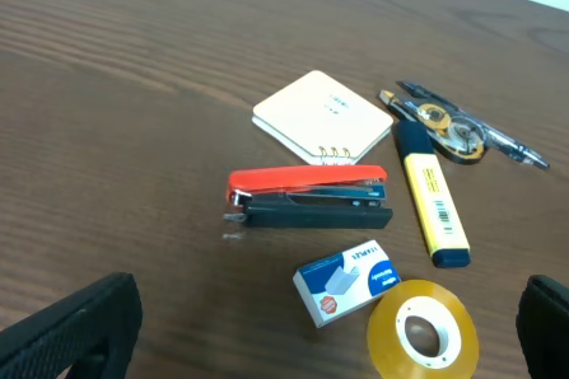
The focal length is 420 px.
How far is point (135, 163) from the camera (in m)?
0.257
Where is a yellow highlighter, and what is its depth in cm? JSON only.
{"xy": [448, 247], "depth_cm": 25.2}
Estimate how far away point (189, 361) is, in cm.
19.3
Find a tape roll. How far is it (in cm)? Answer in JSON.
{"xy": [418, 298], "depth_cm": 22.1}
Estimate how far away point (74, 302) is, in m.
0.077
